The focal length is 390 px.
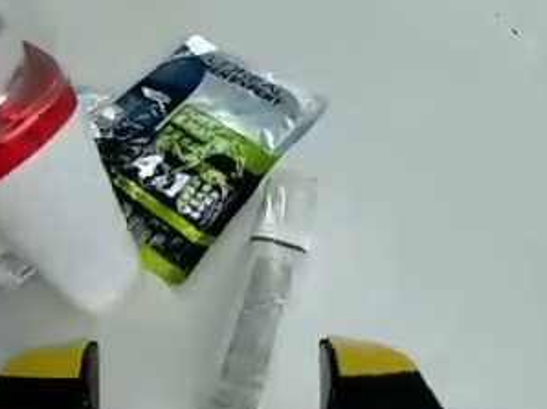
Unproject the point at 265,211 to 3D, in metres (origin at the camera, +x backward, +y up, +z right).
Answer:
(-0.180, -0.003, -0.004)

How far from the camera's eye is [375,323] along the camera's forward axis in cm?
18.4

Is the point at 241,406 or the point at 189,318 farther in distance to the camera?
the point at 189,318

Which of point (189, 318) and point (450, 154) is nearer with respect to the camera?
point (189, 318)

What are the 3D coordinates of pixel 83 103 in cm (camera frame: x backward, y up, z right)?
(-23.2, 6.8, -12.7)

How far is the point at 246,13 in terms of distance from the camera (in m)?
0.304

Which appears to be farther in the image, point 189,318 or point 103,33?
point 103,33

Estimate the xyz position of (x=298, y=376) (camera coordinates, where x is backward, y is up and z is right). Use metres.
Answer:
(-0.167, -0.080, 0.014)

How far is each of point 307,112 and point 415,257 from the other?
0.114 meters

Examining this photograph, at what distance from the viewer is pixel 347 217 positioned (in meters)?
0.213

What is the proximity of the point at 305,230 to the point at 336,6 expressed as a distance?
0.251 m

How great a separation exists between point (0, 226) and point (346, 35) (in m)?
0.297

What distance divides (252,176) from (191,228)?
0.045 m

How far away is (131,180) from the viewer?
20.4 centimetres

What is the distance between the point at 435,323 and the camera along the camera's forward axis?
18.7 centimetres

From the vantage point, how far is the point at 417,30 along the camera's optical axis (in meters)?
0.326

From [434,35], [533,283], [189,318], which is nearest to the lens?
[189,318]

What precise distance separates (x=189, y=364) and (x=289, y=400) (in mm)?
48

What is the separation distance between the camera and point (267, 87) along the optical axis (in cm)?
25.5

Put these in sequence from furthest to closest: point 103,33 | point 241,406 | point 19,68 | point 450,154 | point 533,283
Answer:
1. point 103,33
2. point 450,154
3. point 533,283
4. point 241,406
5. point 19,68

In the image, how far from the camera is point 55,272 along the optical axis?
0.116 metres

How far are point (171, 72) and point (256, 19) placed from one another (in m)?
0.099

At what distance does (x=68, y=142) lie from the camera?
0.273 ft
